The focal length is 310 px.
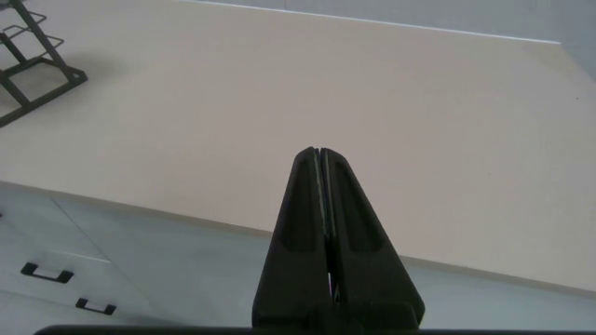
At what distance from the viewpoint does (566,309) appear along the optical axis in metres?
0.356

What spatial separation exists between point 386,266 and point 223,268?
0.462 meters

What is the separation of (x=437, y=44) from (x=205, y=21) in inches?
20.57

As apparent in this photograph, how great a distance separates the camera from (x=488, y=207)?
377mm

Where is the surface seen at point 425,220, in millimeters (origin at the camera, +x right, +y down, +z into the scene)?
(155, 63, 363)

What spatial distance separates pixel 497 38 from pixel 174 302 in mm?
981

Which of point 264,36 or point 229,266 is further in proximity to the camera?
point 264,36

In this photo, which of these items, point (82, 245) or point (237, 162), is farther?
point (82, 245)

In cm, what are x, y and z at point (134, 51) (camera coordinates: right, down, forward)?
(-31.3, -22.6, 59.1)

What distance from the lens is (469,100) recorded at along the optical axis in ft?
1.722

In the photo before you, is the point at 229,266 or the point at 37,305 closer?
the point at 229,266

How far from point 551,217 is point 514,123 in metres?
0.180

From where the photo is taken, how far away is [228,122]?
46.4 centimetres

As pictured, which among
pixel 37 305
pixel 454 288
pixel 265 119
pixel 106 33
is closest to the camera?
pixel 454 288

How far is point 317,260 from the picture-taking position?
0.242ft

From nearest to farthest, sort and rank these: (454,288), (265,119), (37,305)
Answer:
(454,288) → (265,119) → (37,305)

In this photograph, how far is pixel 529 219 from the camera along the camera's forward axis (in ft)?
1.204

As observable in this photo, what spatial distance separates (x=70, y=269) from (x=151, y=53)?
1.648 feet

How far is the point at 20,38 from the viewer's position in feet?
1.946

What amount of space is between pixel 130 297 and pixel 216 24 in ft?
2.326

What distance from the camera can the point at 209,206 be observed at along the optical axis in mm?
366

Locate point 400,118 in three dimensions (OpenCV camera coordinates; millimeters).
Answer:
(169, -78, 488)

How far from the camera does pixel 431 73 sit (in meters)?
0.583
